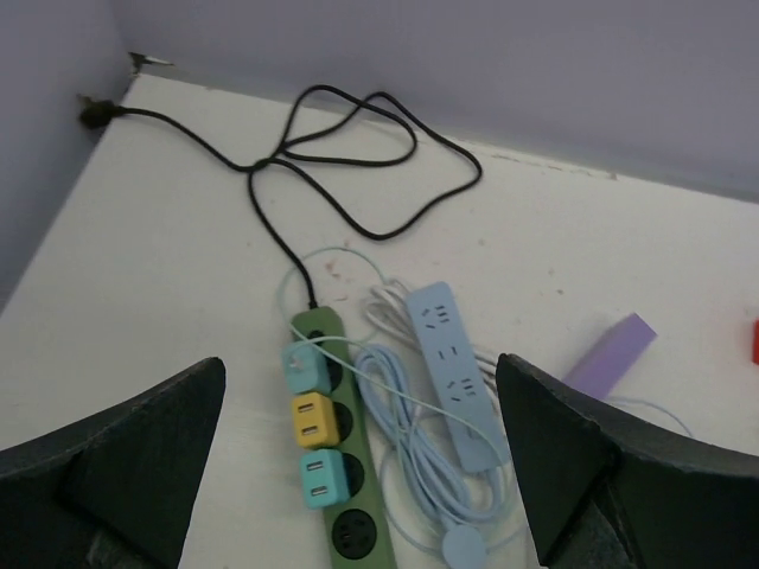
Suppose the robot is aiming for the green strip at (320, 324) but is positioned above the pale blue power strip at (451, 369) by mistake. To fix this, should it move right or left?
Left
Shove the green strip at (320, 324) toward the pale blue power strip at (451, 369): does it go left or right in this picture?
Right
